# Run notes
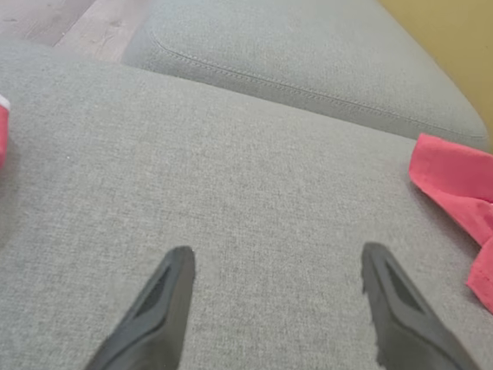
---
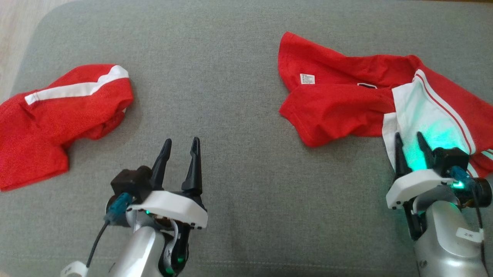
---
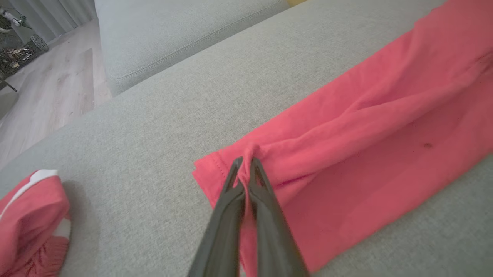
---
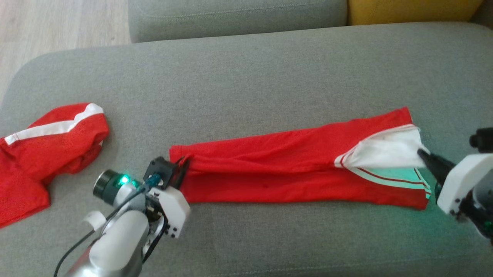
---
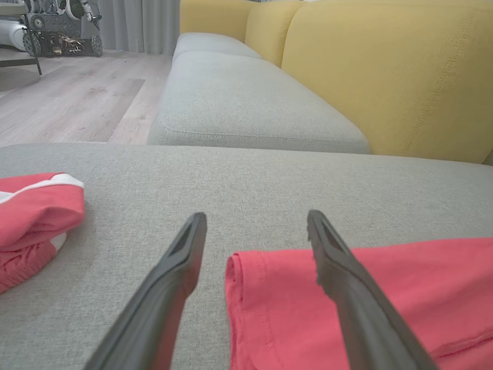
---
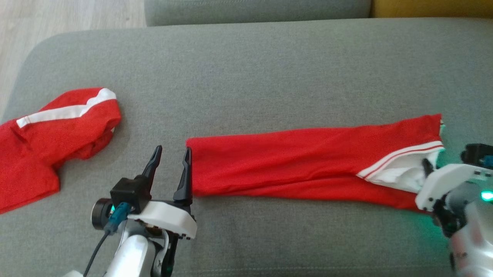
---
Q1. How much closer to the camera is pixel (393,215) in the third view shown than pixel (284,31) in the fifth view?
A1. 1.375 m

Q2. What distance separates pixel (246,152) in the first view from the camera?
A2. about 0.303 m

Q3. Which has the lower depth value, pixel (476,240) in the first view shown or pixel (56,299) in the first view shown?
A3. pixel (56,299) in the first view shown

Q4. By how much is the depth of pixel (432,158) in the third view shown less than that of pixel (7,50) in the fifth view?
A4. 2.364 m

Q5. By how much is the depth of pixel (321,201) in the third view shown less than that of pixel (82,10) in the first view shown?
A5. 1.317 m

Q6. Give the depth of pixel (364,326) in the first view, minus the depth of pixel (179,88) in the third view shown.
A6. -0.061 m

